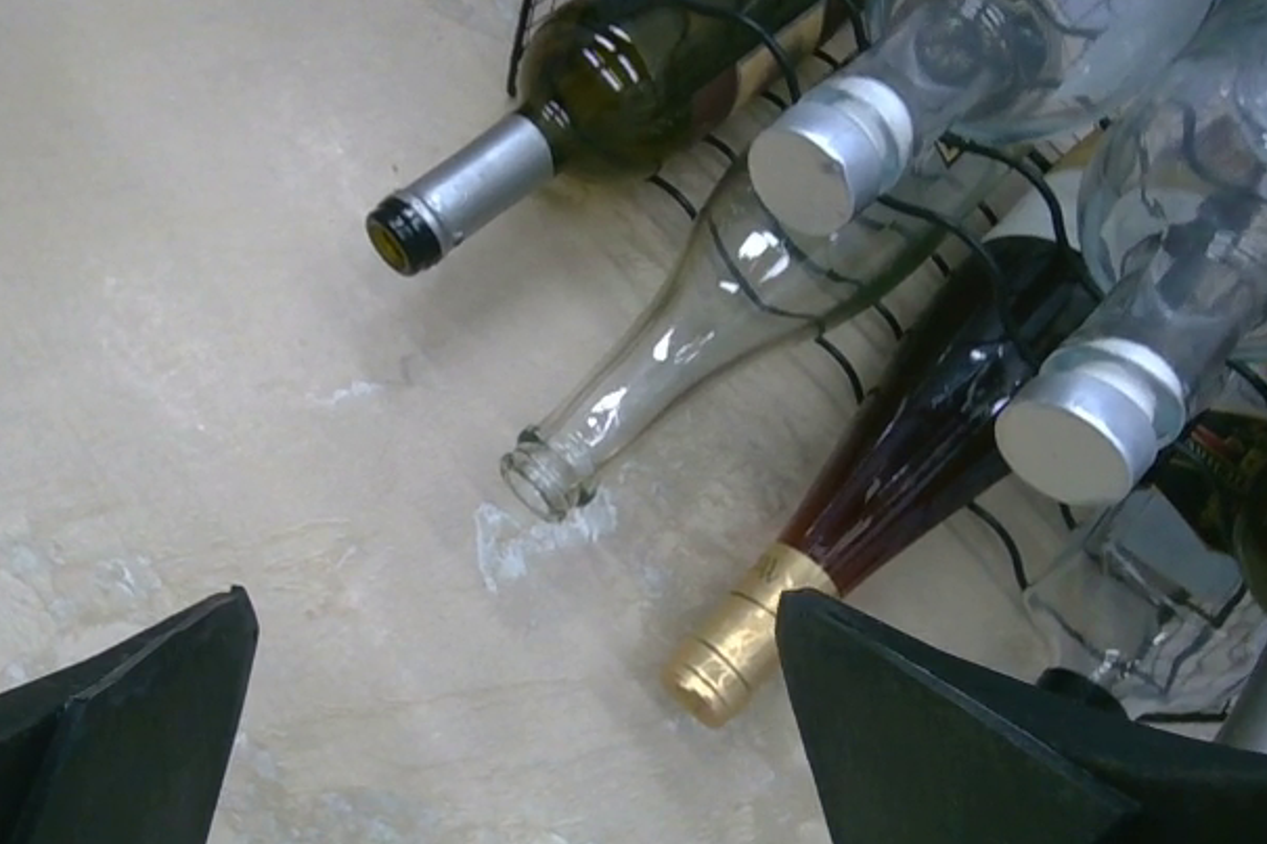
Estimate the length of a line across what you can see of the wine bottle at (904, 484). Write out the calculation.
Physical size ≈ 4.4 cm
Opposite edges: (843, 439), (948, 516)
Size in pixels = √((948 - 843)² + (516 - 439)²) = 130 px
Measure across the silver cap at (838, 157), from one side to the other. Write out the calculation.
Physical size ≈ 3.0 cm
Opposite edges: (796, 105), (872, 200)
Size in pixels = √((872 - 796)² + (200 - 105)²) = 122 px
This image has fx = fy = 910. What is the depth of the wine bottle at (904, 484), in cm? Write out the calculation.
Depth = focal length · physical size / size in pixels = 910 · 4.4 / 130 = 30.8 cm
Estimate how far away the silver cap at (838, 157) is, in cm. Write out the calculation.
Depth = focal length · physical size / size in pixels = 910 · 3.0 / 122 = 22.4 cm
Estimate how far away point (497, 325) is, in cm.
37.3
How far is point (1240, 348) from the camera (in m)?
0.25
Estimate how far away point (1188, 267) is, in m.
0.23
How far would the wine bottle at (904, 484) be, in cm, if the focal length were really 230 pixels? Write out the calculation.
Depth = focal length · physical size / size in pixels = 230 · 4.4 / 130 = 7.8 cm
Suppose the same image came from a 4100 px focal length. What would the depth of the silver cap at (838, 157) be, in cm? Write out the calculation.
Depth = focal length · physical size / size in pixels = 4100 · 3.0 / 122 = 100.8 cm
